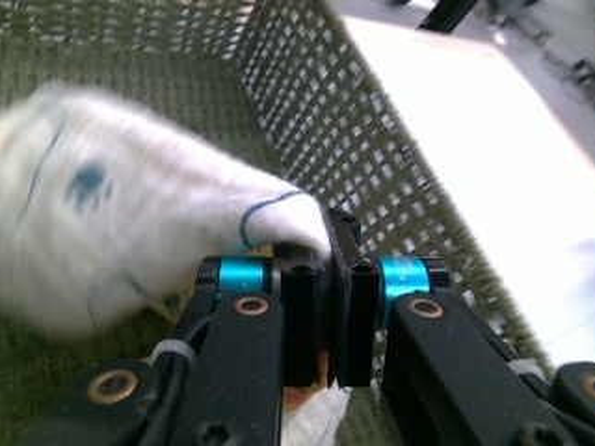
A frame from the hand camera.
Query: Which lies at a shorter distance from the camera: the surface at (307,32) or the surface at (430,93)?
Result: The surface at (307,32).
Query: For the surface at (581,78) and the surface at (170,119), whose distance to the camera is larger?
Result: The surface at (581,78).
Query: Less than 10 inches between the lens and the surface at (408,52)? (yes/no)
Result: No.
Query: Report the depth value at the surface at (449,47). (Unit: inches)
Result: 25.3 inches.
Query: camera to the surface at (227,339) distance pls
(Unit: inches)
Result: 2.4 inches.
